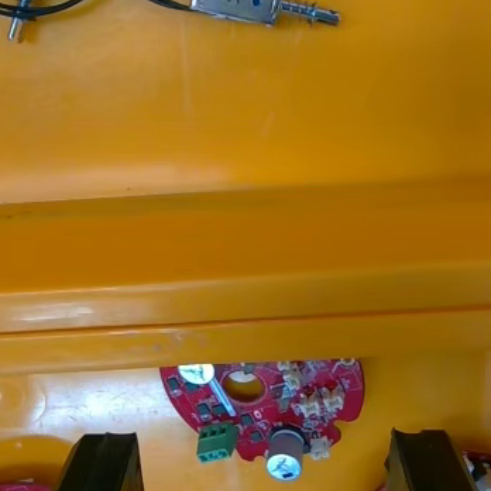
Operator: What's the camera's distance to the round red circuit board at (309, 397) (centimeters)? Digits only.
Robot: 24
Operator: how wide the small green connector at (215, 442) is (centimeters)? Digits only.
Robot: 2
